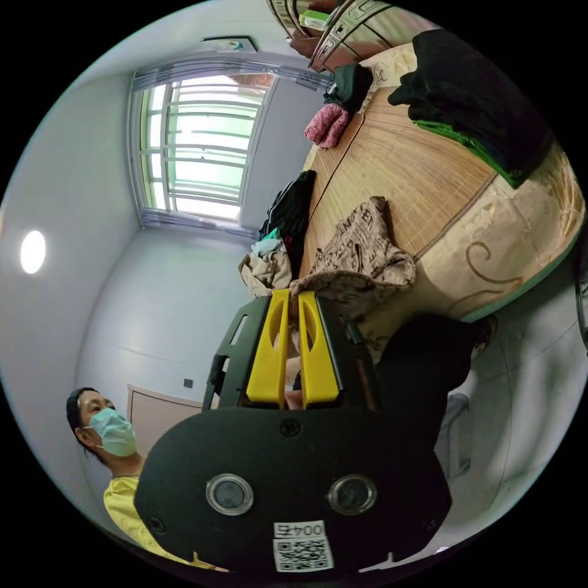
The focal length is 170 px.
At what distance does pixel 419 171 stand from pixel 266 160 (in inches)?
83.46

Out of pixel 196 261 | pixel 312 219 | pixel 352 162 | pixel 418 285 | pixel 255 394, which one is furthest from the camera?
pixel 196 261

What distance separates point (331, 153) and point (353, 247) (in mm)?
745

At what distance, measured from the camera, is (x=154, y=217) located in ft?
7.03

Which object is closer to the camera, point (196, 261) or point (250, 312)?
point (250, 312)

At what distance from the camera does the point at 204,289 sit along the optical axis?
222.8cm

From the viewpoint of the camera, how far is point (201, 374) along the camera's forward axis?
1.76 metres

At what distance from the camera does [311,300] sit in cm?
10.7

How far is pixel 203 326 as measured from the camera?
2017 millimetres

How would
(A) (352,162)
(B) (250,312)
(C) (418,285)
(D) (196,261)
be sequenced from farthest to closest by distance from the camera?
1. (D) (196,261)
2. (A) (352,162)
3. (C) (418,285)
4. (B) (250,312)

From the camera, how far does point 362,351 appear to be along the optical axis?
75 mm

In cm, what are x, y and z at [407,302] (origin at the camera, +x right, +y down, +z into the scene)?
(20.0, 0.5, 26.4)

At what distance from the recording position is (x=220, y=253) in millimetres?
2555

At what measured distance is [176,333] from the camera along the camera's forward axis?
1.83 m

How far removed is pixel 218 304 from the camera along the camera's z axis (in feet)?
7.30

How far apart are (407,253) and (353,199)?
1.117ft

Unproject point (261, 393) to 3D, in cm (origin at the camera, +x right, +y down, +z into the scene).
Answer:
(-1.3, 3.6, 6.1)

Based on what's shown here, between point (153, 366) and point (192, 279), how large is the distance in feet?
4.26

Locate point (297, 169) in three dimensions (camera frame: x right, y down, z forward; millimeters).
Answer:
(52, -1629, 1773)

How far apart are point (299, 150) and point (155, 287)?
256.8 cm

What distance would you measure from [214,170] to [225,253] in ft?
4.26

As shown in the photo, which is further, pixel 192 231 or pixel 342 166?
pixel 192 231

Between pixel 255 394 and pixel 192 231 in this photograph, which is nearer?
pixel 255 394
